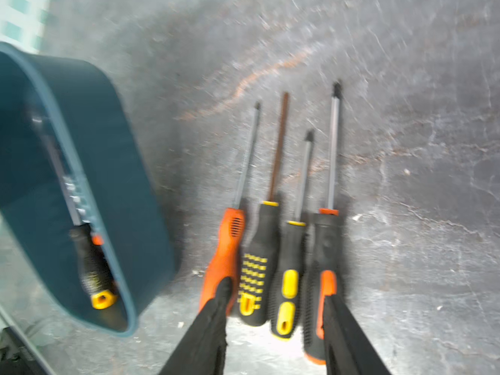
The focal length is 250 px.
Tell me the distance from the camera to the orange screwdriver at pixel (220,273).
22.2 cm
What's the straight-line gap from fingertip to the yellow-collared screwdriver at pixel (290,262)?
10.6 cm
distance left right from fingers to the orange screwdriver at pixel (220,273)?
left: 4.6 cm
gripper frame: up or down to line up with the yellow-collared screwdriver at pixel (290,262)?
down
